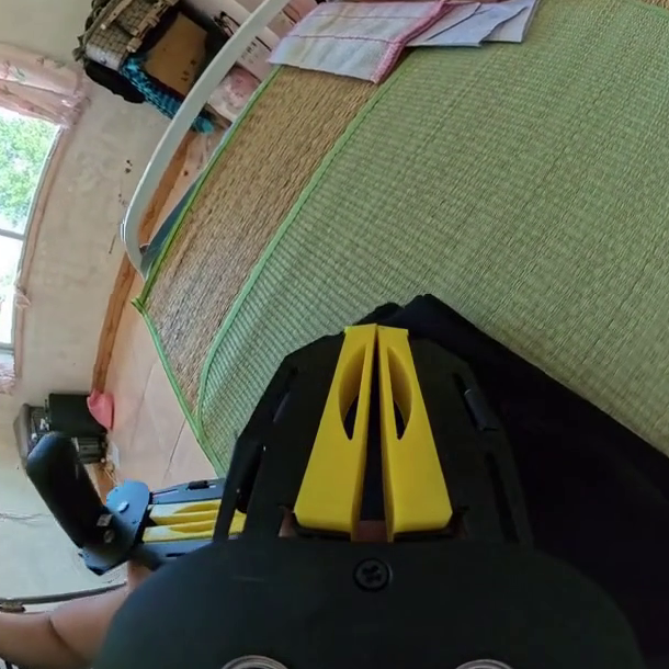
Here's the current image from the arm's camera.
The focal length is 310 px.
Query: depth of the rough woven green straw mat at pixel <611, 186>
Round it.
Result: 13 centimetres
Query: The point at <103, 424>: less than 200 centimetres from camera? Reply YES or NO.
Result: NO
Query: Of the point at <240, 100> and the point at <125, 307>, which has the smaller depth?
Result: the point at <240, 100>
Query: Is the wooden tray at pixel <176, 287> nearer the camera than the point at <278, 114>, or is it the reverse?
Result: I don't see a wooden tray.
